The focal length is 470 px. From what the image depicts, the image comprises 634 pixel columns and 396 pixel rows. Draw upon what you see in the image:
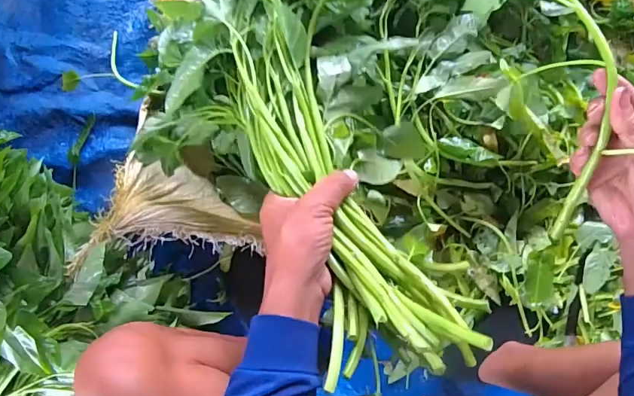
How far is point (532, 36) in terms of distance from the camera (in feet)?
2.771

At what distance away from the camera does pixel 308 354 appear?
1.275 ft

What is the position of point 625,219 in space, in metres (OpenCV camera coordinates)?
(0.260, 0.018, 0.332)

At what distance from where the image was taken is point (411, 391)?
759mm

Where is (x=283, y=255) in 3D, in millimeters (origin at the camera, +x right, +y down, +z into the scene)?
(-30, 49, 407)

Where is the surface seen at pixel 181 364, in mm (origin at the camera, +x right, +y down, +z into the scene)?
(-130, 146, 392)

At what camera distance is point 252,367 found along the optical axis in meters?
0.377

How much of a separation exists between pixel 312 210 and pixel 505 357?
40.7 cm

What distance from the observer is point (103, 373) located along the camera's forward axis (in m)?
0.327

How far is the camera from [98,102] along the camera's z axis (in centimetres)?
83.5

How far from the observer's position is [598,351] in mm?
515

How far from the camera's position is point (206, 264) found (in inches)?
30.10

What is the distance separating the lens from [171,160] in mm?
650
